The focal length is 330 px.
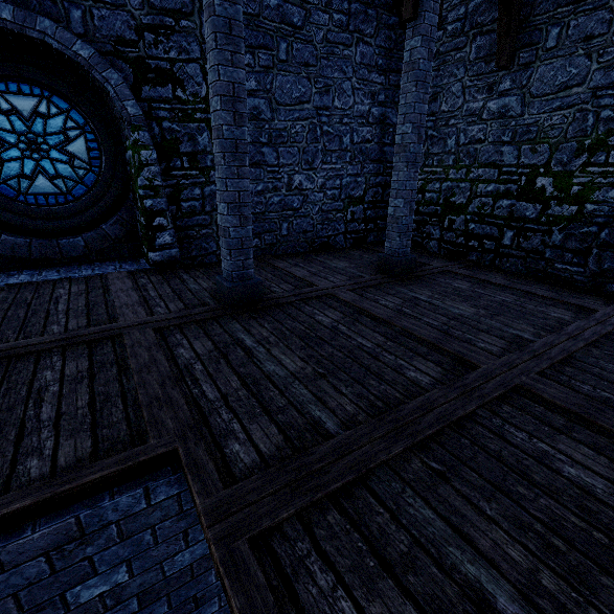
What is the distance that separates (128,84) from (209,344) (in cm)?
490

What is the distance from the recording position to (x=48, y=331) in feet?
13.4

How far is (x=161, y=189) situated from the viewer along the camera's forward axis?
242 inches

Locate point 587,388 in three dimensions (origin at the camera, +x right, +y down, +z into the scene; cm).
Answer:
(263, 76, 309)

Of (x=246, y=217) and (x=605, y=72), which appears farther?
(x=605, y=72)

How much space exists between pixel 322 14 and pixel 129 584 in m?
9.36

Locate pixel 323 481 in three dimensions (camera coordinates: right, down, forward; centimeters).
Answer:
(11, 108, 210)

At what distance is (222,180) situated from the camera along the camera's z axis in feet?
14.1

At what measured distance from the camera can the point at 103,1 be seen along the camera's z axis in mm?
5119

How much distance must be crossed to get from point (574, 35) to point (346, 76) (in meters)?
4.24

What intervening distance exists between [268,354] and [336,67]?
706 cm

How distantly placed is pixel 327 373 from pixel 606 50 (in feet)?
22.5

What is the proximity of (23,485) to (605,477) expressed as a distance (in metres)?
3.71

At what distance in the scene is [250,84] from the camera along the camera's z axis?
6.58 m

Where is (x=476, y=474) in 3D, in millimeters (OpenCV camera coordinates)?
(1116, 1096, 2197)

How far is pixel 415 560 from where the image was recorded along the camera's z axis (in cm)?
171

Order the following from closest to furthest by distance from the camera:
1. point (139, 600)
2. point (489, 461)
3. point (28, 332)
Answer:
point (489, 461), point (139, 600), point (28, 332)

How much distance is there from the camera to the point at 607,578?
163 cm

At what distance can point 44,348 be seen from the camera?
366 cm

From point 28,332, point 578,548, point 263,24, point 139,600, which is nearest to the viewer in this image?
point 578,548

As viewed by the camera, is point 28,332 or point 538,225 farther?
point 538,225

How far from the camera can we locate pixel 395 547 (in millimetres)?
1769

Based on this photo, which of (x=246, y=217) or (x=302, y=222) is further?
(x=302, y=222)
